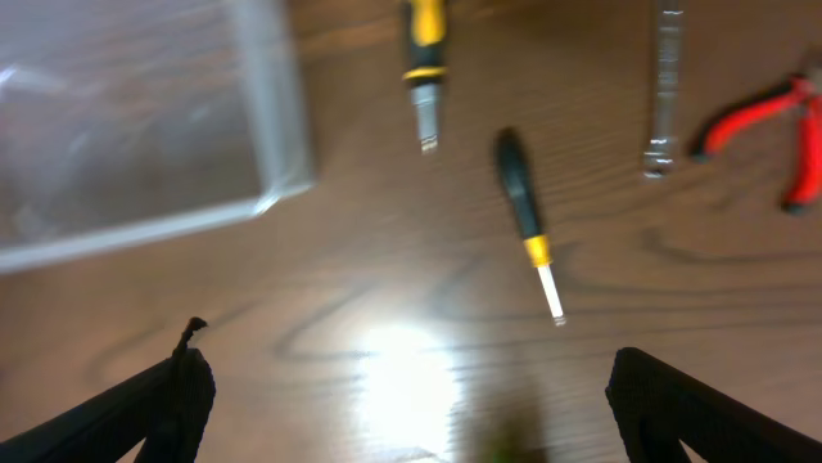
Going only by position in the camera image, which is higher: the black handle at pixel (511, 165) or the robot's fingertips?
In the camera image, the black handle at pixel (511, 165) appears higher than the robot's fingertips.
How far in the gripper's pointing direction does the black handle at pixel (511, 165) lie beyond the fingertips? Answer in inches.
About 9.1 in along the axis.
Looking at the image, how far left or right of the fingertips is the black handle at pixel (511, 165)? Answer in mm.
From here, 76 mm right.
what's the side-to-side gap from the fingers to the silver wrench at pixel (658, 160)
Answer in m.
Best guess: 0.183 m right.
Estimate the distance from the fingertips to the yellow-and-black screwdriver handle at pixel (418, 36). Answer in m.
My estimate: 0.259 m.
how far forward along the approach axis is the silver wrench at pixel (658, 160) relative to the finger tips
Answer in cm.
Looks like 22.8 cm.
